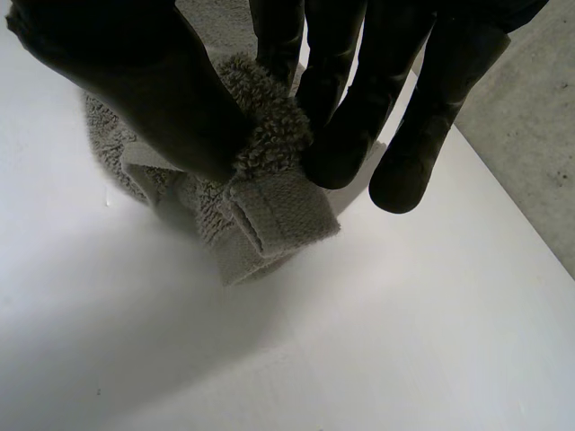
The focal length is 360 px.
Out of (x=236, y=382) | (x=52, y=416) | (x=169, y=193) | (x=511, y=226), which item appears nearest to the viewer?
(x=52, y=416)

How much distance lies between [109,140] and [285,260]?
0.410 ft

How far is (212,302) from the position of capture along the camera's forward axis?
18.4 cm

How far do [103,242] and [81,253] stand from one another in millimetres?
11

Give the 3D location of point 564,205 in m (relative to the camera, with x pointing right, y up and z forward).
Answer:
(0.430, 0.011, 0.538)

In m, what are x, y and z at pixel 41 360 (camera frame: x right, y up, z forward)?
(-0.093, -0.057, 0.134)

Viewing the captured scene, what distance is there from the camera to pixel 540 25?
1.767 ft

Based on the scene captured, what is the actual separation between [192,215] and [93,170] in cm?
5.8

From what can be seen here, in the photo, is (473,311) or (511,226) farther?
(511,226)

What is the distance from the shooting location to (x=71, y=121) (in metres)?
0.199

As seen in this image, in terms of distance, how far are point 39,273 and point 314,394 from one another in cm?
14.5

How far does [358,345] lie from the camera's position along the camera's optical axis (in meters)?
0.223

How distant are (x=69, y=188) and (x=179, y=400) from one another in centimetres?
11.5

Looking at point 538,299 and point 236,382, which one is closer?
point 236,382

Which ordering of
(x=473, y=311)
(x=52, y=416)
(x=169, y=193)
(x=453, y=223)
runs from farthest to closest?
1. (x=453, y=223)
2. (x=473, y=311)
3. (x=169, y=193)
4. (x=52, y=416)

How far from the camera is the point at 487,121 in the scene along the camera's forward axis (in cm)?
60.5

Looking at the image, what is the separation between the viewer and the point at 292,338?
7.84 inches

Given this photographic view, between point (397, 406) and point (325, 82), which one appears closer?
point (325, 82)

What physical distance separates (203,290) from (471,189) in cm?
45.0

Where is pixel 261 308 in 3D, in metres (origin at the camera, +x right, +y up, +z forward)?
(-0.013, -0.054, 0.199)

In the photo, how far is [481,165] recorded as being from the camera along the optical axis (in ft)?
1.958

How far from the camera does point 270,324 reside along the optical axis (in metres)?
0.196

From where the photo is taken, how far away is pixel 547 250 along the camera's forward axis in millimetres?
543
